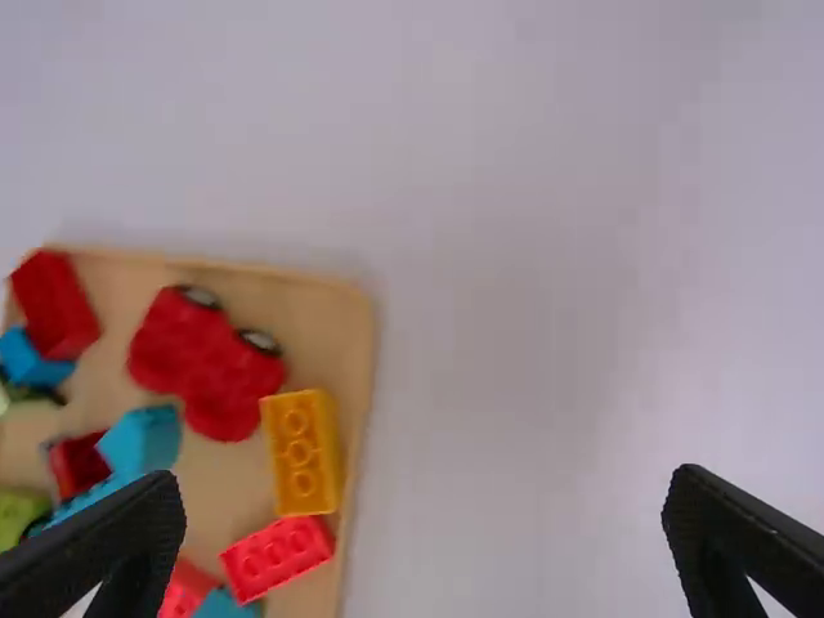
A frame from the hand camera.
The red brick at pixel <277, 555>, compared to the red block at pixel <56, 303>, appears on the right side in the image.
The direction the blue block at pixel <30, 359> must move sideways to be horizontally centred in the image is right.
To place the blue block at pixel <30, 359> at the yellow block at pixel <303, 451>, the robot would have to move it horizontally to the right in the image.
